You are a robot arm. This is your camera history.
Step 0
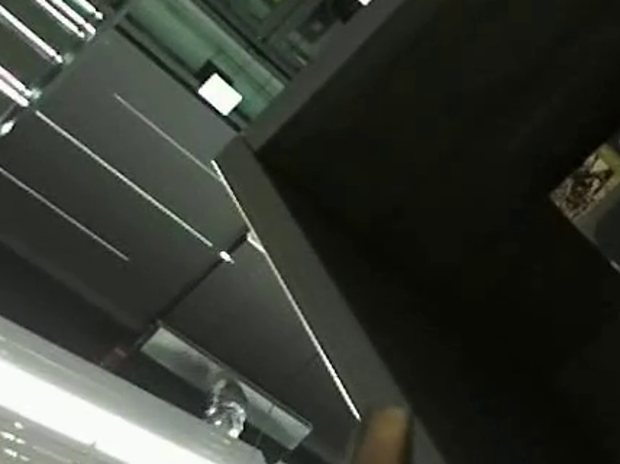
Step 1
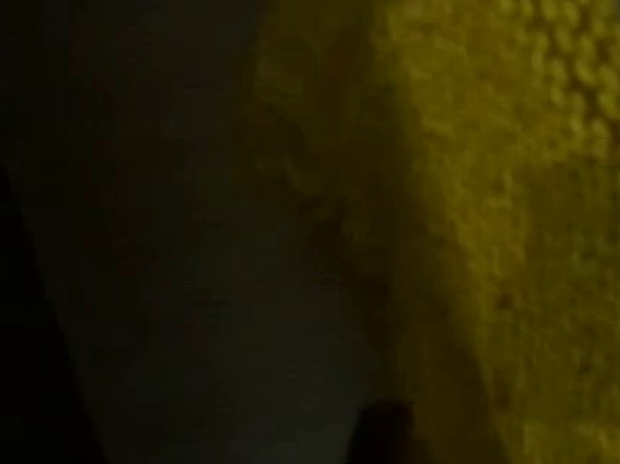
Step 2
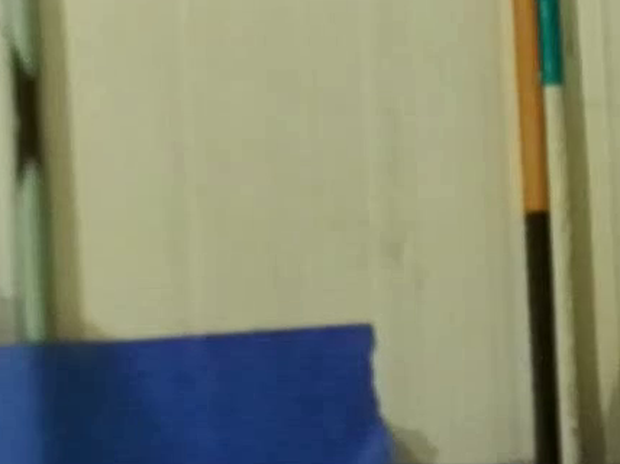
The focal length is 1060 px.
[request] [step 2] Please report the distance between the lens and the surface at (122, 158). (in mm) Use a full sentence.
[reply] The surface at (122, 158) appears at a camera distance of 149 millimetres.
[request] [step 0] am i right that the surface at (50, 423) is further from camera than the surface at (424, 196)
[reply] yes
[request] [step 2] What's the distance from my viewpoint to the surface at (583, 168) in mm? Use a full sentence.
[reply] The surface at (583, 168) appears at a camera distance of 162 millimetres.
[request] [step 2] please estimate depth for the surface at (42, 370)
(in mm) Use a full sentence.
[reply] The distance between the lens and the surface at (42, 370) is 139 millimetres.
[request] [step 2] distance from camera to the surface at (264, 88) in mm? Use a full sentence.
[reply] The distance from the camera to the surface at (264, 88) comes out to 154 millimetres.
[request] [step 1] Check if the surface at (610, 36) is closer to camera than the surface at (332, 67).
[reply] yes
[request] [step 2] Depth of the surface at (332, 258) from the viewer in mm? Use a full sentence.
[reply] Looking through the camera, the surface at (332, 258) is about 151 millimetres away.
